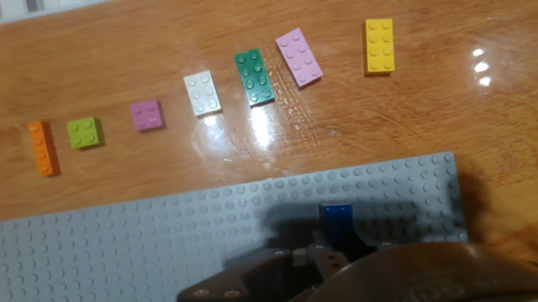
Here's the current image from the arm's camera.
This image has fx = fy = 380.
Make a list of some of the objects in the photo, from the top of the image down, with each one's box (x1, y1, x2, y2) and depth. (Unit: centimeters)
yellow lego brick: [366, 19, 395, 74], 22.9 cm
light pink lego brick: [276, 28, 323, 88], 22.7 cm
green lego brick: [235, 49, 274, 107], 22.7 cm
white lego brick: [184, 70, 222, 116], 22.5 cm
light pink lego brick: [130, 100, 163, 131], 22.2 cm
green lego brick: [67, 117, 103, 148], 22.1 cm
orange lego brick: [28, 122, 60, 176], 22.2 cm
gray lego baseplate: [0, 153, 467, 302], 22.6 cm

